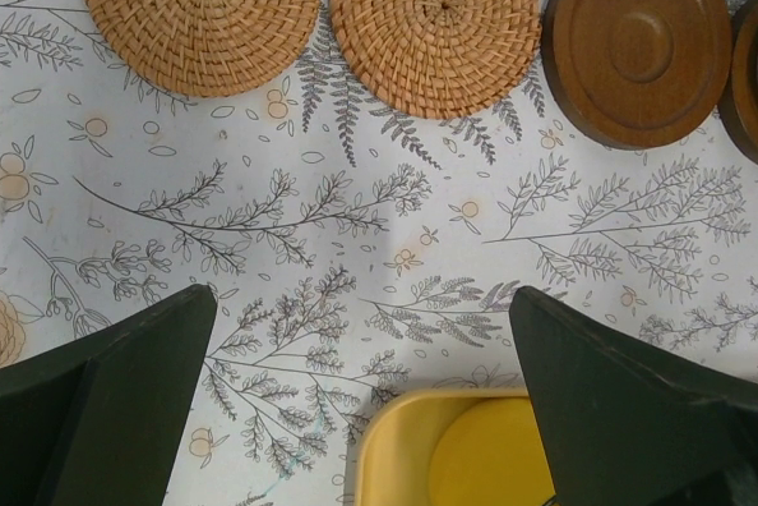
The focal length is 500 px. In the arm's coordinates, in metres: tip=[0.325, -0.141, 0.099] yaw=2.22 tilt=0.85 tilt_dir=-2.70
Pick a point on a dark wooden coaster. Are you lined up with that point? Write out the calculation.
Dark wooden coaster: pixel (634, 49)
Spot straight below the gripper: (319, 266)
Error right in the image ≈ 0.165 m
Error up in the image ≈ 0.113 m
Image right, in the arm's axes = (cos(yaw), sin(yaw)) = (cos(2.22), sin(2.22)) = (-0.605, 0.797)
Image up, in the arm's axes = (-sin(yaw), cos(yaw)) = (-0.797, -0.605)
Move = error right × image right + error up × image up = 0.165 × (-0.605, 0.797) + 0.113 × (-0.797, -0.605) = (-0.190, 0.063) m
Target = tip + move = (0.325, -0.141) + (-0.190, 0.063) = (0.135, -0.078) m
Distance to move = √((-0.190)² + 0.063²) = 0.200 m
Lined up (within 0.02 m)? 0.200 ≥ 0.02, so no
